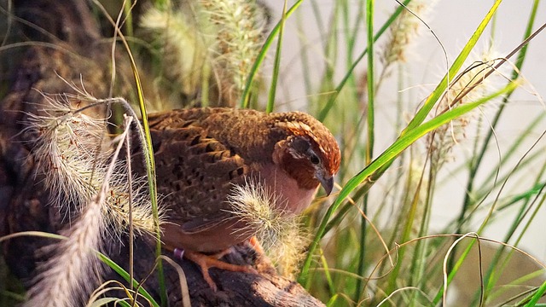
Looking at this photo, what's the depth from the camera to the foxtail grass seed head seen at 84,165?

54.1 cm

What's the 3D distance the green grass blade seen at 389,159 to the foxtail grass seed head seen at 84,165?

19.3 cm

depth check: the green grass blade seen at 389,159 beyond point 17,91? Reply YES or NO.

NO

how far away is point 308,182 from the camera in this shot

58.9 cm

